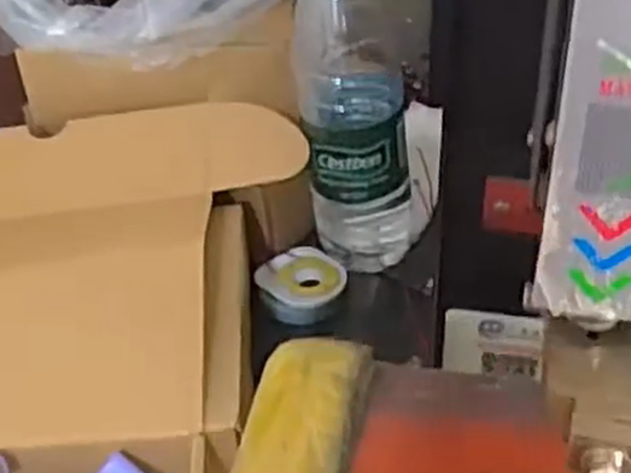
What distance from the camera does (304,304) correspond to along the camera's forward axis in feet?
1.820

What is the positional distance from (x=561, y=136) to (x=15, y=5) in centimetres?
39.5

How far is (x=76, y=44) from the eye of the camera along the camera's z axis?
508mm

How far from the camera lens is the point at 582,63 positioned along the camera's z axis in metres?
0.187

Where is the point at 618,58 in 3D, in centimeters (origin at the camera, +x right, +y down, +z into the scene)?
(6.3, -3.7, 18.4)

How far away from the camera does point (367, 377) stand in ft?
1.197

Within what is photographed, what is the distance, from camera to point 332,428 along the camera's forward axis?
0.343m

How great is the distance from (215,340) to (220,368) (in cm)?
1.6

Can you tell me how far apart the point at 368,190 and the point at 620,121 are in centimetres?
35.9

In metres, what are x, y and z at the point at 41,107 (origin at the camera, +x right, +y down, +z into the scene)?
(-0.176, -0.083, 0.583)

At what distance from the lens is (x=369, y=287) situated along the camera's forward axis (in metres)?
0.588

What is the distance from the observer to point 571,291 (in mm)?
224

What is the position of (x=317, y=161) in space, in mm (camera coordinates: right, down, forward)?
(2, -46, 543)

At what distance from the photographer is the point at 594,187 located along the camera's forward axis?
204 mm

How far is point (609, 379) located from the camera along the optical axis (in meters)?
0.236
